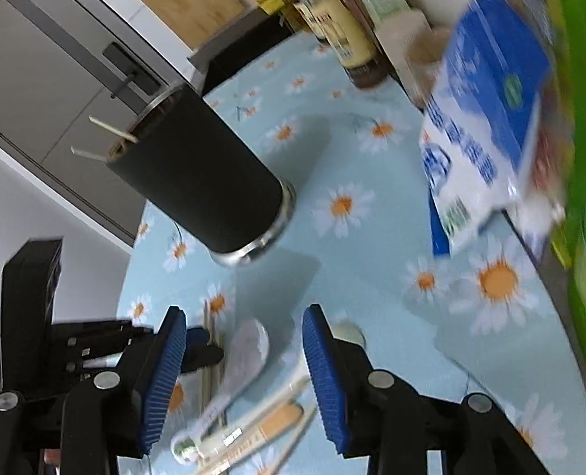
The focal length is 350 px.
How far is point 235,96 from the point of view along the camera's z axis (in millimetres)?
660

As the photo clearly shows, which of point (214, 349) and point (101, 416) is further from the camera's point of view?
point (214, 349)

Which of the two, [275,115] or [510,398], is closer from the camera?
[510,398]

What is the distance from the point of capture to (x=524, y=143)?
0.453 ft

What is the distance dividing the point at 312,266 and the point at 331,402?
0.713 ft

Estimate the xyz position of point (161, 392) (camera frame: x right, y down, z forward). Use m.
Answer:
(-0.035, 0.044, 0.084)

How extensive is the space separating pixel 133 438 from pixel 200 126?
0.261 metres

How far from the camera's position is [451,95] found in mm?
200

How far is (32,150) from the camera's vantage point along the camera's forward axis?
1284 mm

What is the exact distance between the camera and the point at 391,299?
0.237 meters

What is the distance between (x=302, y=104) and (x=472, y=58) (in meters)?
0.333

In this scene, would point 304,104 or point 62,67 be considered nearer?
point 304,104

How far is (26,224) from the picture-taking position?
4.231 ft

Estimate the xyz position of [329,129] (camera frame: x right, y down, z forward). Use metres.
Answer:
(0.046, -0.128, 0.399)

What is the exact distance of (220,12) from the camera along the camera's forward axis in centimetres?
100.2

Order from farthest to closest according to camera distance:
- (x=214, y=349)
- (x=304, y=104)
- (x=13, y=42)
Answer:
(x=13, y=42) > (x=304, y=104) > (x=214, y=349)

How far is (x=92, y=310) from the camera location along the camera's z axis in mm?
1480

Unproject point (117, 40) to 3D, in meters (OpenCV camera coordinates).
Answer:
(-0.641, -0.756, 1.030)

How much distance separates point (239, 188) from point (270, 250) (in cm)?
6.9

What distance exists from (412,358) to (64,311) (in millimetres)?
1620

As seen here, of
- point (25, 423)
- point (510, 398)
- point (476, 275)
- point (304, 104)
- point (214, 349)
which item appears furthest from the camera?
point (304, 104)

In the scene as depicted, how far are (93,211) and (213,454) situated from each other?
68.26 inches

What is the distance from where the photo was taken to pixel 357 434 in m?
0.068
